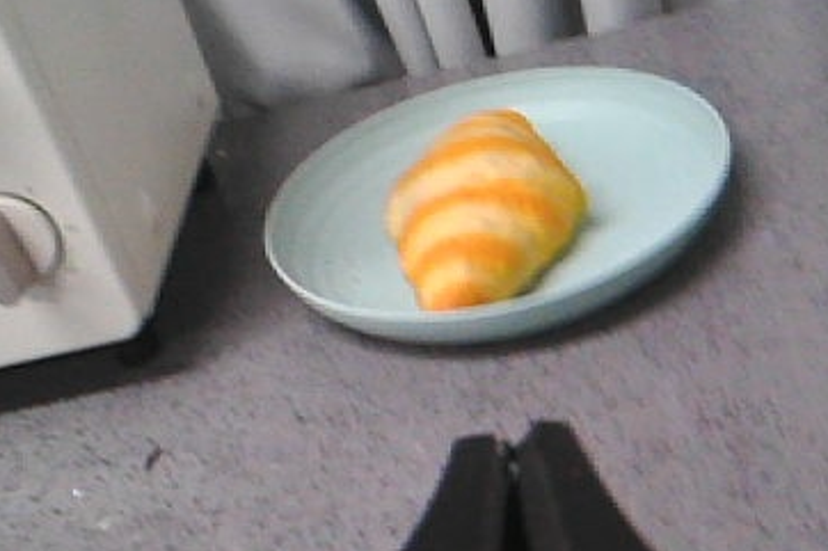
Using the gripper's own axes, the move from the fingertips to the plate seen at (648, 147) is 64 mm right, 80 mm down and 383 mm forward.
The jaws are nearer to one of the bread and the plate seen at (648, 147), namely the bread.
